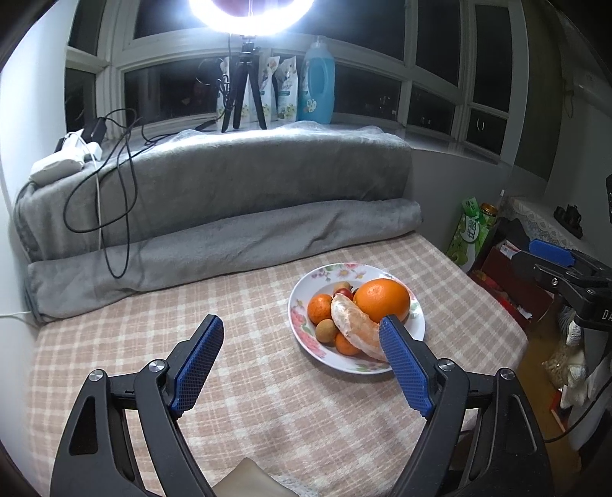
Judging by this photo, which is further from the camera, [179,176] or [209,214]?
[209,214]

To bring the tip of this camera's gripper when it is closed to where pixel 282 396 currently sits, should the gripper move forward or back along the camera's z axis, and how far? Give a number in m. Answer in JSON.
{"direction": "forward", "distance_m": 0.089}

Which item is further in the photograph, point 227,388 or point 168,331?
point 168,331

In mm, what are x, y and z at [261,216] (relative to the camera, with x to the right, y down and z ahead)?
(-67, -63, 382)

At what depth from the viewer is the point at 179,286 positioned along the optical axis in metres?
0.339

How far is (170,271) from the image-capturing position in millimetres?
320

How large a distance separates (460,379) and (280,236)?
352mm

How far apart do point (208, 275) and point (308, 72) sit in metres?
0.651

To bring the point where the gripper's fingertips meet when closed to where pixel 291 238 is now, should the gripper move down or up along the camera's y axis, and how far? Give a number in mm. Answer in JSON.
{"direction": "up", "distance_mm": 61}

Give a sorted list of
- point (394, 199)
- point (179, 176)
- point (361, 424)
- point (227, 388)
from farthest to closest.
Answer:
point (394, 199) → point (179, 176) → point (227, 388) → point (361, 424)

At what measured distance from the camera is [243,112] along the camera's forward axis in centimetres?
61.0

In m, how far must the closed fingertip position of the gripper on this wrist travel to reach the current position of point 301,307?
0.165

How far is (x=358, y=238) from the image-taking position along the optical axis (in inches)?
17.34

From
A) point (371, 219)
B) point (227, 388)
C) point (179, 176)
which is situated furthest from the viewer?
point (371, 219)

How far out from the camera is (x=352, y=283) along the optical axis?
34.2 centimetres

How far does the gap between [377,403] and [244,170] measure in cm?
36.3

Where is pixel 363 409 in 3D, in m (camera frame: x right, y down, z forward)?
(0.067, 0.166, 0.206)

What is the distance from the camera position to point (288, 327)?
0.976ft

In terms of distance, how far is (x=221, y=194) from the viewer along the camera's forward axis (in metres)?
0.349

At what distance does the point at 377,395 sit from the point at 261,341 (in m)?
0.154

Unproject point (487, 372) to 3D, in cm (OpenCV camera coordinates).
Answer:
(26.0, 16.6, 22.0)

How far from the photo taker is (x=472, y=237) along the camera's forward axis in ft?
2.096

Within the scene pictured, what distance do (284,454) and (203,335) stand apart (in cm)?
17.4

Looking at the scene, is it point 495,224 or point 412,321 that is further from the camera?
point 495,224

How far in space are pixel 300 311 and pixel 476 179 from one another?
0.758 meters

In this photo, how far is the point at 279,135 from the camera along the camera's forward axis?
1.119 ft

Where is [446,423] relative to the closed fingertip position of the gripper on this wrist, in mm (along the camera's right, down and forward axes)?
(42, 14, -86)
